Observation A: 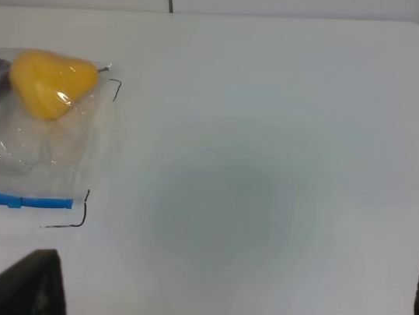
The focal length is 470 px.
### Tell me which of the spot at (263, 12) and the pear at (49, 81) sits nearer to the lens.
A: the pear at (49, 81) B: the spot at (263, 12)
A: the pear at (49, 81)

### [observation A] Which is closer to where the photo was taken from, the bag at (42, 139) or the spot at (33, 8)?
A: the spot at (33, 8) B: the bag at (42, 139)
B: the bag at (42, 139)

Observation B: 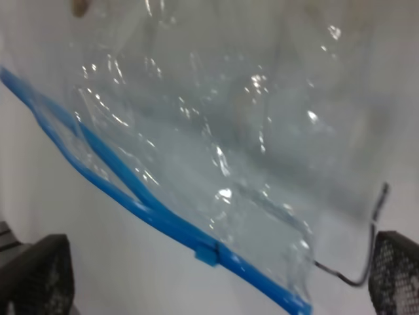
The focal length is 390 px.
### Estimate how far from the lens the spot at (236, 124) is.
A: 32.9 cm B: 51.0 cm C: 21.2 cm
C: 21.2 cm

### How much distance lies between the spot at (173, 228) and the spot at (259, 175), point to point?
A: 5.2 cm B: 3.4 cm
A: 5.2 cm

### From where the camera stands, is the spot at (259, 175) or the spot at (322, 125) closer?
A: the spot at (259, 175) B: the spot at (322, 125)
B: the spot at (322, 125)

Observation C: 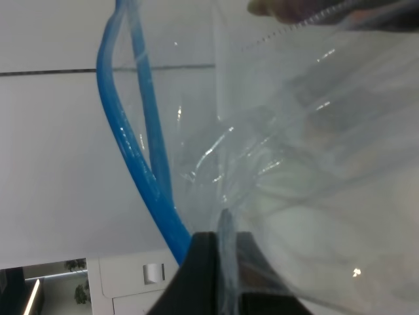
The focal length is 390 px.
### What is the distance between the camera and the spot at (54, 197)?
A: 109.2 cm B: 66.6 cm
B: 66.6 cm

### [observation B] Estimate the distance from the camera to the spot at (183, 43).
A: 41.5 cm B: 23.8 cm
B: 23.8 cm

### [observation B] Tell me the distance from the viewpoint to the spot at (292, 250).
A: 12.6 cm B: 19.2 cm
B: 19.2 cm

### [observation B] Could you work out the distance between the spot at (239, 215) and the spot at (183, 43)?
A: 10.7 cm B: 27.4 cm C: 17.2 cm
A: 10.7 cm

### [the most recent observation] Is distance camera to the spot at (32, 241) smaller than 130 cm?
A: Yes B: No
A: Yes

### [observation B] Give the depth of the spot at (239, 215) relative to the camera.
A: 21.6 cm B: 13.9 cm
A: 21.6 cm

